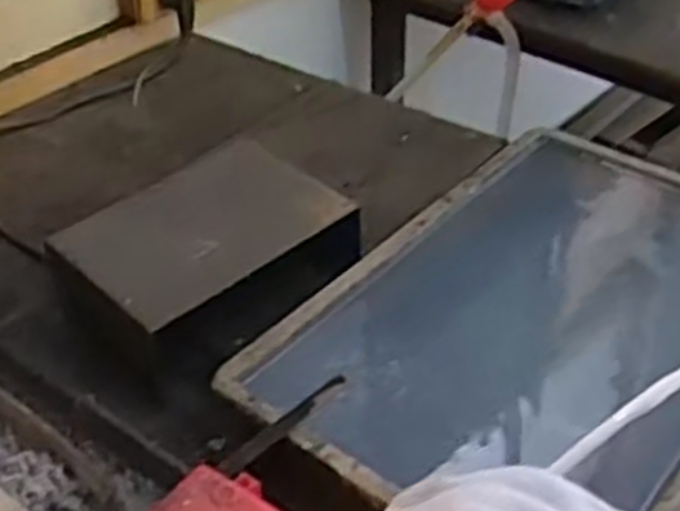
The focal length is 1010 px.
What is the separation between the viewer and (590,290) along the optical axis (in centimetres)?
94.2

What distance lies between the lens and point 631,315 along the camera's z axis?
938 mm

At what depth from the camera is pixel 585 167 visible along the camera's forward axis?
90.6 centimetres

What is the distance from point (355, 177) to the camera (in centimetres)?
102.2

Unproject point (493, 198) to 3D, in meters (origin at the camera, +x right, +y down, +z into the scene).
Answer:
(0.138, -0.052, 0.900)

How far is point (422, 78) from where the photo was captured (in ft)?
4.883

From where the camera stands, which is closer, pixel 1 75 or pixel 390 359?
pixel 390 359

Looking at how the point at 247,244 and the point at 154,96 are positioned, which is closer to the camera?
the point at 247,244

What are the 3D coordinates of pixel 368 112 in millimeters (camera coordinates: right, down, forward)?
(32, -161, 1124)

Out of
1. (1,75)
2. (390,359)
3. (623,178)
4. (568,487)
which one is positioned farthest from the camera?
(1,75)

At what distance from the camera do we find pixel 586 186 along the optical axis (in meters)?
0.909

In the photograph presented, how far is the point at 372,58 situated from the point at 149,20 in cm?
50.1

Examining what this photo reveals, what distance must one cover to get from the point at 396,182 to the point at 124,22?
0.415 metres

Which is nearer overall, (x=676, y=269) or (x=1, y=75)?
(x=676, y=269)

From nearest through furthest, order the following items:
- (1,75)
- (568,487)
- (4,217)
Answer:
1. (568,487)
2. (4,217)
3. (1,75)

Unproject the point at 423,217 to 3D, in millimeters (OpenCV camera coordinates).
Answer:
(70, -32, 832)

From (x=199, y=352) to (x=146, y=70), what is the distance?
506 millimetres

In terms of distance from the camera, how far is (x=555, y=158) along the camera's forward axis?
2.982ft

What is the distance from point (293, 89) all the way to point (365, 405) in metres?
0.593

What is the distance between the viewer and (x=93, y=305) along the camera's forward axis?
30.63 inches

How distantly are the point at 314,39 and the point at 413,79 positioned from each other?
0.175 m

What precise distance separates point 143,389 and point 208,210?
147 mm

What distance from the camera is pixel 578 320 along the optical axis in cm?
94.9
